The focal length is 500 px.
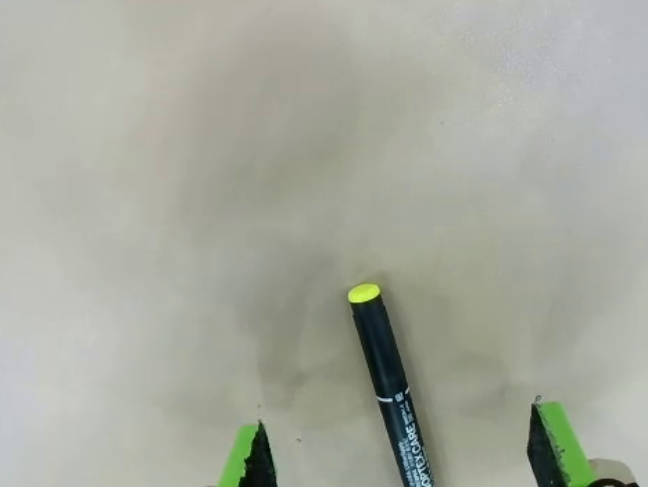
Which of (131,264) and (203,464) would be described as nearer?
(131,264)

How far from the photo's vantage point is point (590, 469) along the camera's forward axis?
0.097 meters

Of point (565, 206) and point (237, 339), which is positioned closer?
point (565, 206)

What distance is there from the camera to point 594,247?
5.23 inches

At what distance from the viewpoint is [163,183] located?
144 mm

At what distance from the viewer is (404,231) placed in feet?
0.455

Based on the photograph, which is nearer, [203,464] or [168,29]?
[168,29]

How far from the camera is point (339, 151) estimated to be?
0.135m

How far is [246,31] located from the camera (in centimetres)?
12.8

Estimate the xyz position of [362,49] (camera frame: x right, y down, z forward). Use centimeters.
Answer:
(1.0, -5.2, 12.6)

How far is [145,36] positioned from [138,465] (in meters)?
0.156

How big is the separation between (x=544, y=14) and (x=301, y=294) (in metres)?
0.106

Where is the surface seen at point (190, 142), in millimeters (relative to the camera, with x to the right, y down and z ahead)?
(-38, -29, 139)

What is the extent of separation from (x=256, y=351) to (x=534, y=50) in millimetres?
121

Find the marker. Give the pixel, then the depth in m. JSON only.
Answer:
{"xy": [398, 429], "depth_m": 0.146}

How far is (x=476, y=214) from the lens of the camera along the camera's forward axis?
0.443 feet

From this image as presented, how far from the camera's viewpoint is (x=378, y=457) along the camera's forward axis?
0.162 meters

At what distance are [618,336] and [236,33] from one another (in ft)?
0.482
